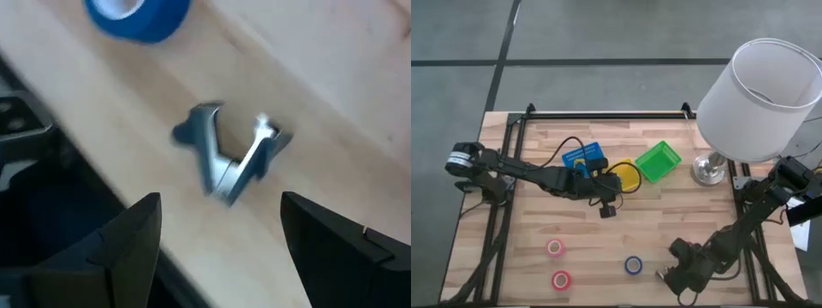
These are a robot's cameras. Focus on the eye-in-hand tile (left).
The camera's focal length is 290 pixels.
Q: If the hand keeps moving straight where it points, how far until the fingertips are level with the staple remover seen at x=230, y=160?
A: 4.1 cm
